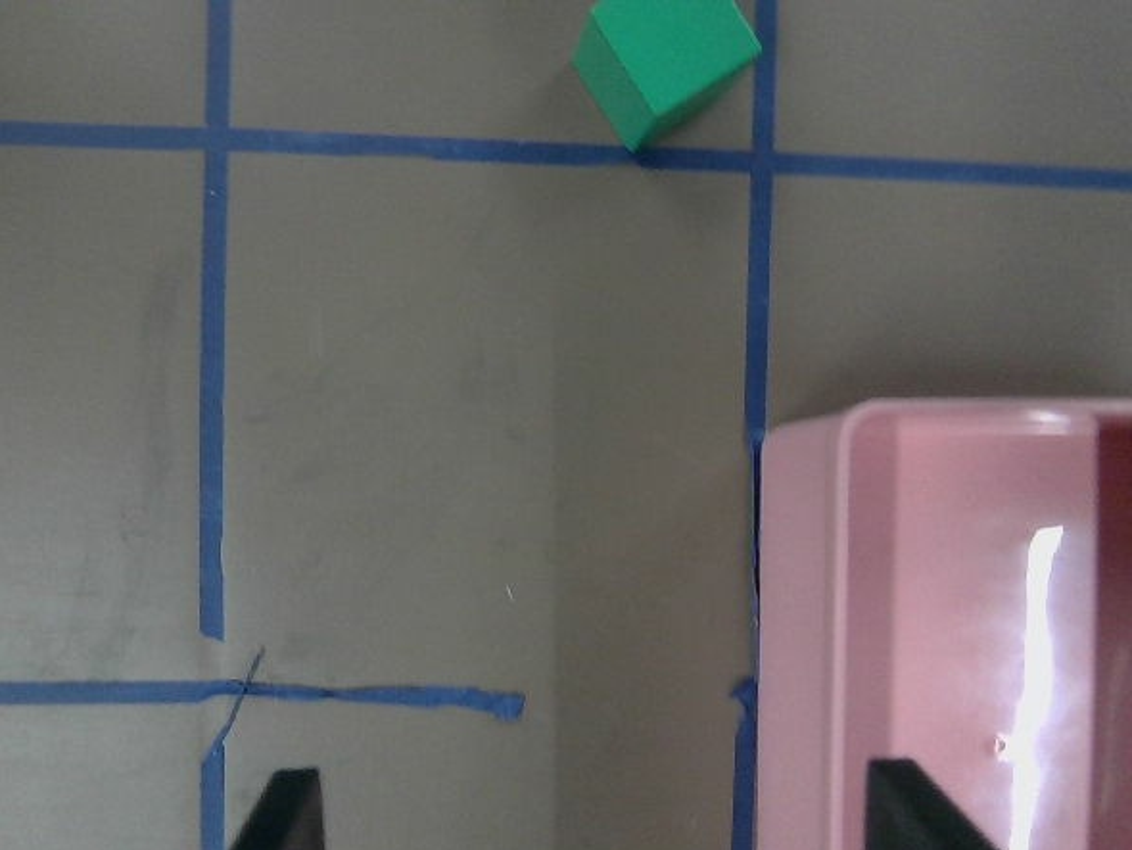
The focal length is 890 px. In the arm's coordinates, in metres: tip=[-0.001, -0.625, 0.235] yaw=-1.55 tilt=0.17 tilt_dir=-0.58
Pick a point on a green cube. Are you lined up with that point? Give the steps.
Green cube: at (653, 58)
Going straight down, the gripper lands at: (505, 613)
Gap right in the image: about 0.058 m
Gap up in the image: about 0.218 m
Image right, in the arm's axes = (cos(yaw), sin(yaw)) = (cos(-1.55), sin(-1.55)) = (0.021, -1.000)
Image up, in the arm's axes = (-sin(yaw), cos(yaw)) = (1.000, 0.021)
Move = gap right * image right + gap up * image up = 0.058 * (0.021, -1.000) + 0.218 * (1.000, 0.021) = (0.219, -0.053) m
Target = tip + move = (-0.001, -0.625) + (0.219, -0.053) = (0.218, -0.678) m
Length of the move = sqrt(0.219^2 + (-0.053)^2) = 0.225 m
Lined up (within 0.02 m)? 0.225 >= 0.02, so no
